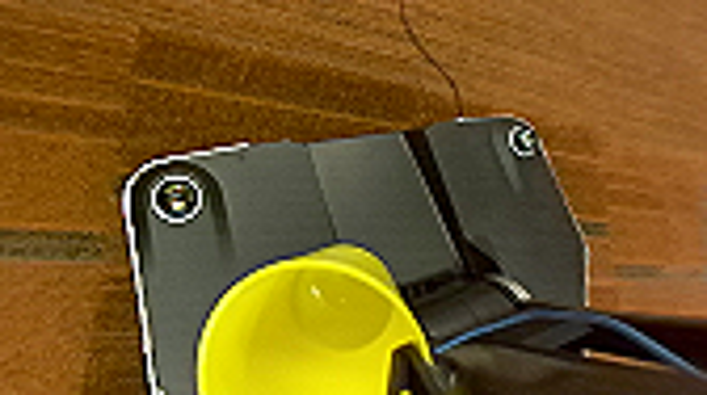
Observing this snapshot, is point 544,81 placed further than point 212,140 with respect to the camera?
Yes

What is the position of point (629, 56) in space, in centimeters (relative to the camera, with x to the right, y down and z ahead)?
(95.5, -49.0, 132.1)

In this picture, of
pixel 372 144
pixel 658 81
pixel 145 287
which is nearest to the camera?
pixel 145 287

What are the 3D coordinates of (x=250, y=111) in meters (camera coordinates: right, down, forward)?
(-0.212, -0.178, 0.786)

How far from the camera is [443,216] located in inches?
22.79

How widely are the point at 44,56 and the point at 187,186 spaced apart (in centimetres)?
47.8

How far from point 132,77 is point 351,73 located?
0.451 meters

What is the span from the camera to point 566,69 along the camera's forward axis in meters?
1.191

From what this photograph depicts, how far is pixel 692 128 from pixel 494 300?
1.471 m

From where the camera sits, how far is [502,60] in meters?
1.097

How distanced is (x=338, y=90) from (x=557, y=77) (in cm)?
73.3

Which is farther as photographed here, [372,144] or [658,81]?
[658,81]

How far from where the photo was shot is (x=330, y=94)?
863mm

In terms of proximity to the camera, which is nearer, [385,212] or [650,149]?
[385,212]

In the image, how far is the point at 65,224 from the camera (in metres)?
0.623

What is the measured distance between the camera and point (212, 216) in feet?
1.469

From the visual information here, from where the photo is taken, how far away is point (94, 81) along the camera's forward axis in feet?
2.256

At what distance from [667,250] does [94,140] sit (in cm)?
157.7

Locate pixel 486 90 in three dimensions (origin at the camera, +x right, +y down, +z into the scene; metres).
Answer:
(0.365, -0.297, 1.052)

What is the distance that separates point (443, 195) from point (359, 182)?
0.135 m

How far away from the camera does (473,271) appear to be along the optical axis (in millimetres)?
559

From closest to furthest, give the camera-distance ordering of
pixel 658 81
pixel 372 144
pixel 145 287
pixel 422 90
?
pixel 145 287
pixel 372 144
pixel 422 90
pixel 658 81

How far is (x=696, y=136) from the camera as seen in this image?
137.5 cm
